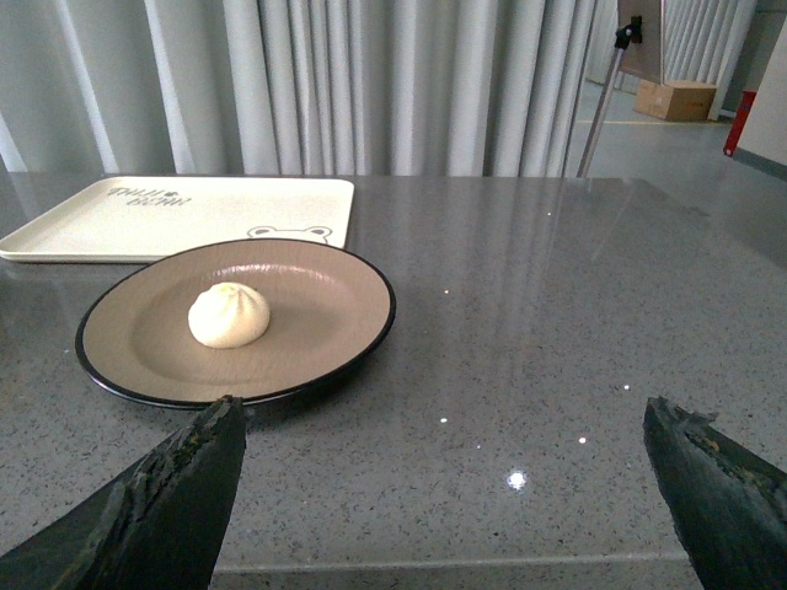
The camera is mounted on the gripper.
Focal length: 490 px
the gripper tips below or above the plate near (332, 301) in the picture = Below
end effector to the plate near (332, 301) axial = 28 centimetres
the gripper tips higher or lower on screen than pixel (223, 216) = Lower
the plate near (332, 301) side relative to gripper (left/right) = Left
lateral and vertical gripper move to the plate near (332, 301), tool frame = 6 centimetres left / 14 centimetres down
